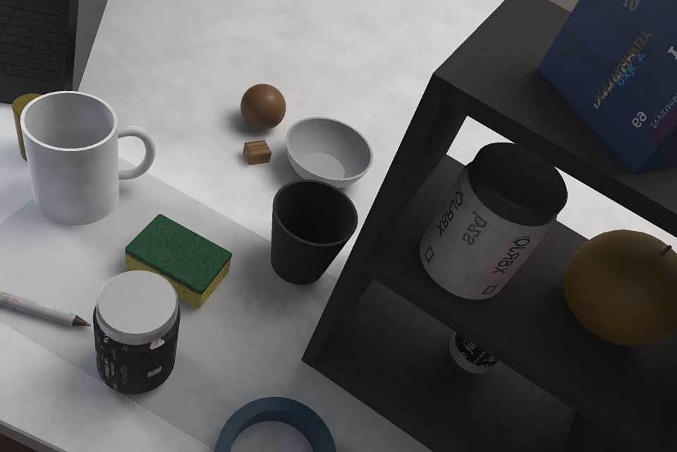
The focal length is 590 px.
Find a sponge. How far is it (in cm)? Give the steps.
Position in the image: (179, 258)
Endpoints: (136, 236), (218, 283)
Size in pixels = √((218 - 136)² + (283 - 236)²) = 95 px
Actual size ≈ 8.9 cm
Distance = focal length × actual size / size in pixels = 590 × 8.9 / 95 = 55.3 cm
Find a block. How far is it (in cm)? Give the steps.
Position in the image: (257, 152)
Endpoints: (244, 154), (270, 150)
Size in pixels = √((270 - 244)² + (154 - 150)²) = 26 px
Actual size ≈ 3.1 cm
Distance = focal length × actual size / size in pixels = 590 × 3.1 / 26 = 70.3 cm
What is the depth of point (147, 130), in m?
0.704
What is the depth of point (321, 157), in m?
0.748
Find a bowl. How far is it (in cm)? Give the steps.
Position in the image: (328, 151)
Endpoints: (285, 140), (371, 162)
Size in pixels = √((371 - 285)² + (162 - 140)²) = 89 px
Actual size ≈ 10.7 cm
Distance = focal length × actual size / size in pixels = 590 × 10.7 / 89 = 70.9 cm
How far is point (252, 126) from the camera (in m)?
0.743
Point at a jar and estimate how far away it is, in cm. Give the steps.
Position in the image: (492, 220)
Endpoints: (446, 196), (535, 249)
Size in pixels = √((535 - 446)² + (249 - 196)²) = 104 px
Actual size ≈ 6.8 cm
Distance = focal length × actual size / size in pixels = 590 × 6.8 / 104 = 38.6 cm
